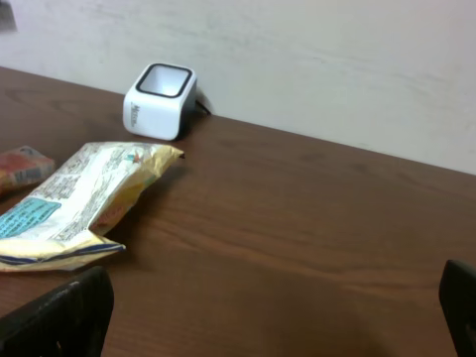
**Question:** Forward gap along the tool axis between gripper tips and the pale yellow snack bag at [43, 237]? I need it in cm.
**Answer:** About 13.2 cm

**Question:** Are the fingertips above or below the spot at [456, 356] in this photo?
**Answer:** Above

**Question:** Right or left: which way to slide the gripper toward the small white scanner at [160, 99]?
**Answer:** Left

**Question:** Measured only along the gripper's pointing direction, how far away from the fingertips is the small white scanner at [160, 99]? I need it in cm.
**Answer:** About 41.3 cm

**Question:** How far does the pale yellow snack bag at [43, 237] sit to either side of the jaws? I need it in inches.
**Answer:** Left 7.0 in

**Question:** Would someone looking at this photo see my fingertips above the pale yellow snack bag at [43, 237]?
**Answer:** No

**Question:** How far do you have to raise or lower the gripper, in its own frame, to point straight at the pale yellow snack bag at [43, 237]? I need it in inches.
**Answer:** Down 2.9 in

